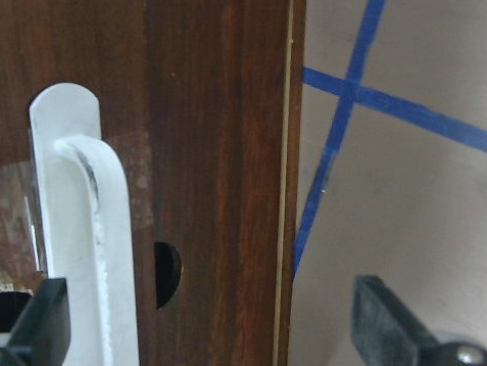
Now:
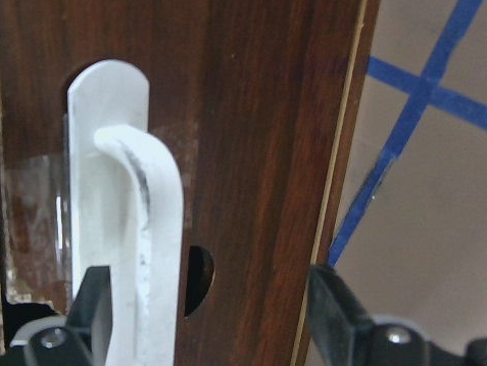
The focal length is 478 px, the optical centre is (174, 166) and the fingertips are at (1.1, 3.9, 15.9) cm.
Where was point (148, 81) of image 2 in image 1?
[97, 98]
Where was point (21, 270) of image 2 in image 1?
[3, 262]
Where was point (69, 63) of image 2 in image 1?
[29, 88]
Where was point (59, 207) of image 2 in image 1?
[31, 206]
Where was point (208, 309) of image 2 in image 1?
[181, 301]
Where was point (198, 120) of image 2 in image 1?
[148, 129]
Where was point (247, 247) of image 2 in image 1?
[211, 243]
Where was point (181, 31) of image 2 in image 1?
[123, 56]
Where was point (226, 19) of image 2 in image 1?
[162, 45]
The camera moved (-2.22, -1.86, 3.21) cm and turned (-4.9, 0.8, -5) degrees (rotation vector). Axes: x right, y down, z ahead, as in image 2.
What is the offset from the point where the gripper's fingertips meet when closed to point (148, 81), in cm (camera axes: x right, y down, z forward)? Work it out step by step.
In image 1: (97, 98)
Lens distortion: small
Without the rotation = (97, 98) rotated by (4.9, -0.8, 5) degrees = (97, 49)
Parallax in x = 97 − 148 = -51 px
Pixels from centre = 97 − 174 = -77 px
Depth = (focal length × move right − pixels from centre × move ahead) ÷ parallax = (478 × (-2.22) − (-77) × 3.21) ÷ (-51) = (-1061.16 − (-247.17)) ÷ (-51) = -813.99 ÷ (-51) = 16.0 cm
Right of the camera = (x − centre x) × depth ÷ focal length = (148 − 174) × 16.0 ÷ 478 = -0.9 cm
Down from the camera = (y − centre y) × depth ÷ focal length = (81 − 166) × 16.0 ÷ 478 = -2.8 cm
From the fingertips = (right, down, depth) − fingertips = (-0.9, -2.8, 16.0) − (1.1, 3.9, 15.9) = (-2.0, -6.7, 0.1) cm
Would closing now pinch that exact spot? no
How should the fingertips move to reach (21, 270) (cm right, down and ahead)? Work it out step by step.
In image 1: (3, 262)
Lens distortion: small
Without the rotation = (3, 262) rotated by (4.9, -0.8, 5) degrees = (-8, 205)
Parallax in y = 205 − 270 = -65 px
Pixels from centre = 205 − 166 = 39 px
Depth = (focal length × move down − pixels from centre × move ahead) ÷ parallax = (478 × (-1.86) − 39 × 3.21) ÷ (-65) = (-889.08 − 125.19) ÷ (-65) = -1014.27 ÷ (-65) = 15.6 cm
Right of the camera = (x − centre x) × depth ÷ focal length = (21 − 174) × 15.6 ÷ 478 = -5.0 cm
Down from the camera = (y − centre y) × depth ÷ focal length = (270 − 166) × 15.6 ÷ 478 = 3.4 cm
From the fingertips = (right, down, depth) − fingertips = (-5.0, 3.4, 15.6) − (1.1, 3.9, 15.9) = (-6.1, -0.5, -0.3) cm
Would closing now pinch that exact spot? no
